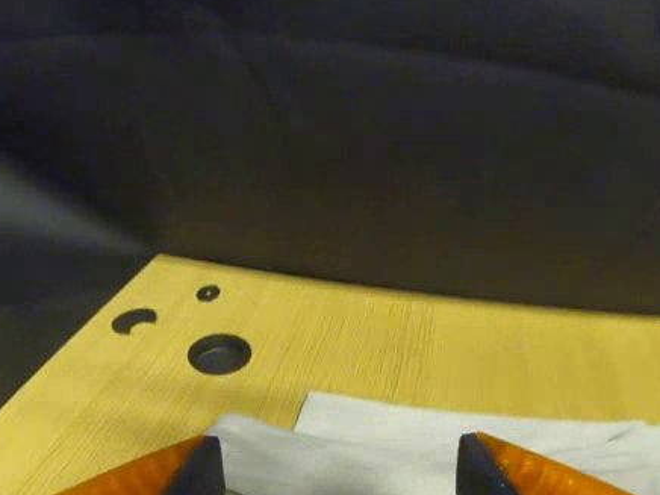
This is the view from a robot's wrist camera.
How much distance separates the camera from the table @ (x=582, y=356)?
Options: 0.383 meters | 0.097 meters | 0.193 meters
0.383 meters
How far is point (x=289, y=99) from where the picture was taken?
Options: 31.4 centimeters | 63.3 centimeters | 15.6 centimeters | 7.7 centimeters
31.4 centimeters
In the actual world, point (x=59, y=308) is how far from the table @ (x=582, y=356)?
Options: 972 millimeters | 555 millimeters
555 millimeters
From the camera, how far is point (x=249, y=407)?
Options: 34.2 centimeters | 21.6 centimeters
34.2 centimeters
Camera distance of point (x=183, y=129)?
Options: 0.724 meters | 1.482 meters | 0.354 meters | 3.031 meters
0.354 meters
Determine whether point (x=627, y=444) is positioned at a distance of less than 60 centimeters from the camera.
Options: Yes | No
Yes
